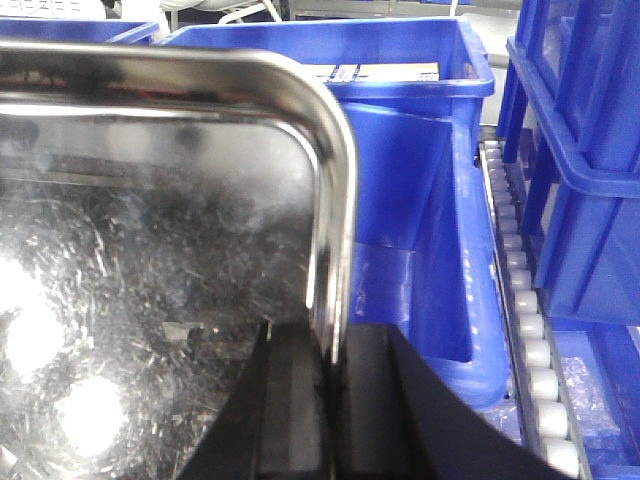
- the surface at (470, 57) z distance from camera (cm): 55.4
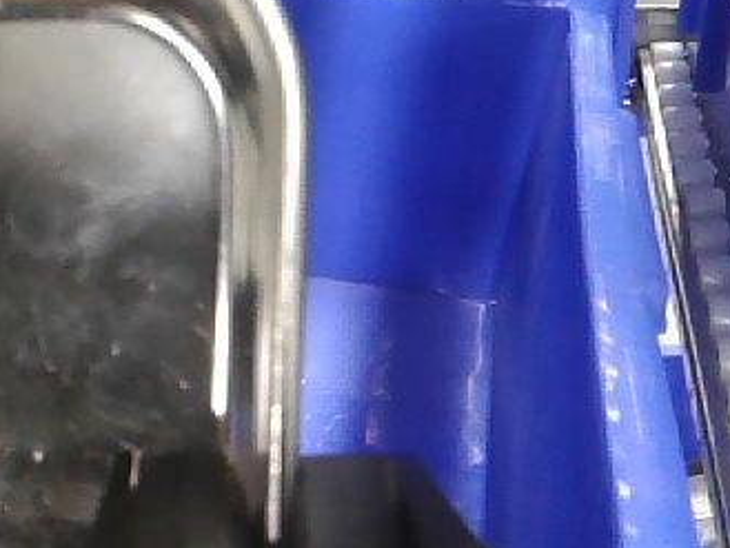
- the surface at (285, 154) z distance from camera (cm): 13.0
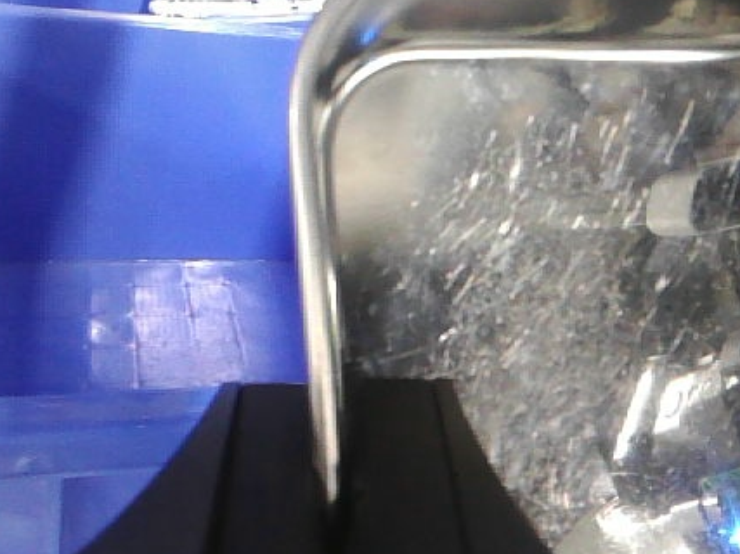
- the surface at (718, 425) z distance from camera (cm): 20.0
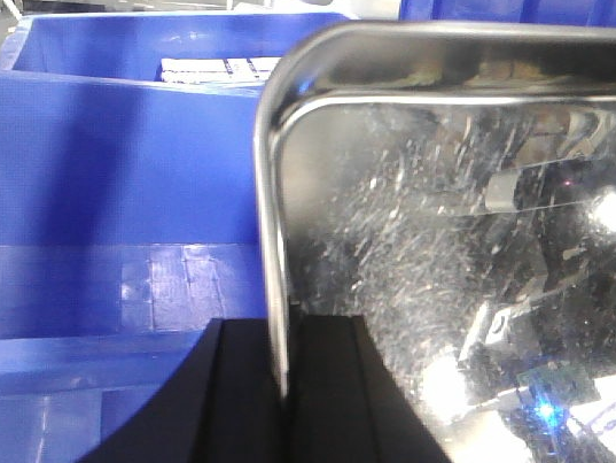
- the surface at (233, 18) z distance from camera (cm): 76.9
